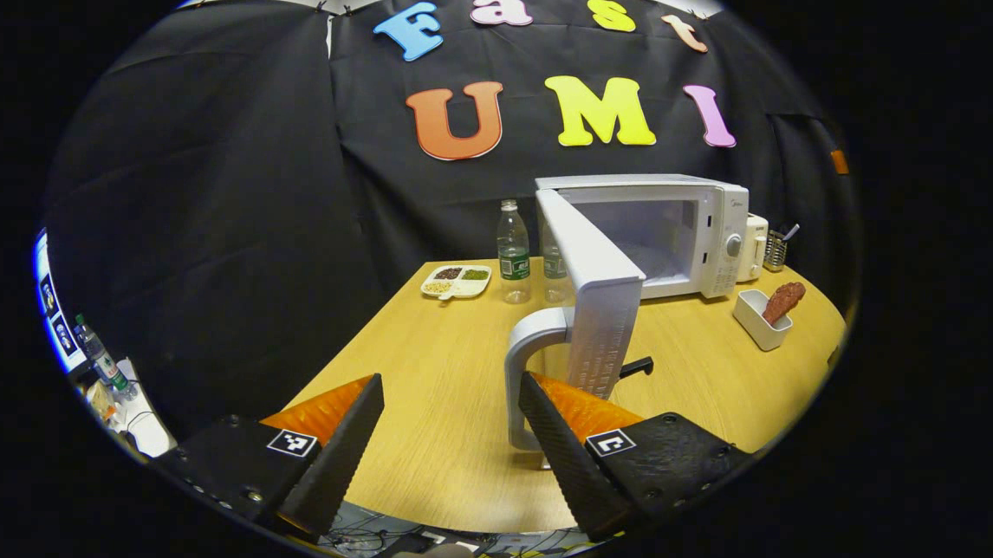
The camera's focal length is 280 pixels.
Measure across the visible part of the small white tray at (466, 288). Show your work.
Actual size ≈ 15.1 cm
Edge pixels: (424, 281), (489, 281)
Size in pixels = 489 - 424 = 65 px
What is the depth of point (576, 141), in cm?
70.5
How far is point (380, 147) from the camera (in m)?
0.770
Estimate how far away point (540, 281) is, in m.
0.585
